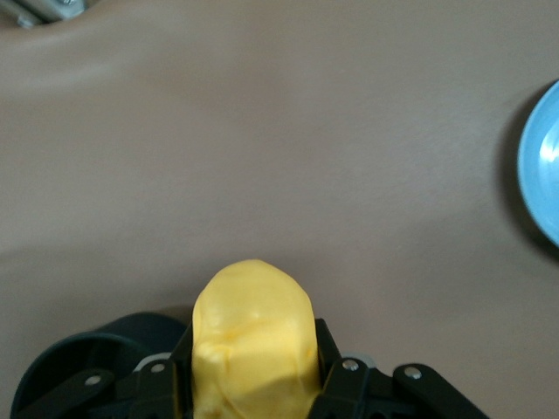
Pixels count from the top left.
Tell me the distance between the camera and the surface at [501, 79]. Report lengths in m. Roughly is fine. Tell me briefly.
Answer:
Depth: 0.33 meters.
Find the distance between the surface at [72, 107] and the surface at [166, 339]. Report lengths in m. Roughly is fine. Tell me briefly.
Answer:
Approximately 0.29 meters.
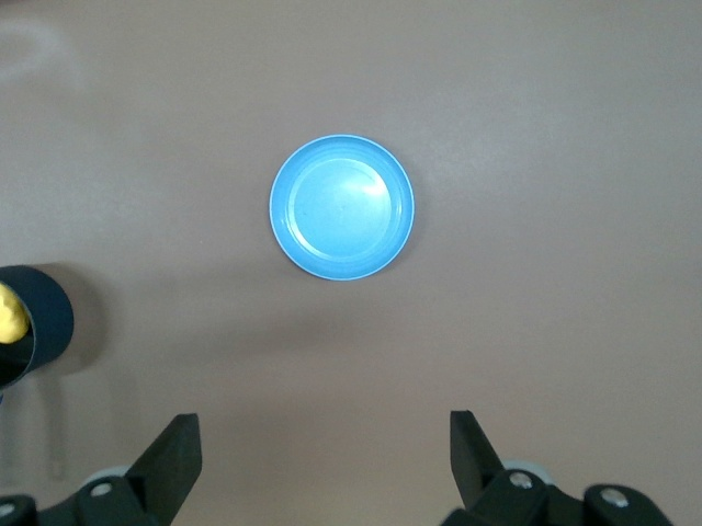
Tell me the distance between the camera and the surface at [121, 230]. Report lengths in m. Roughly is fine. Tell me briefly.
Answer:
Depth: 0.62 meters.
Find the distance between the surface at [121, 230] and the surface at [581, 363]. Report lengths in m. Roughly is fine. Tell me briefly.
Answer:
Approximately 0.70 meters.
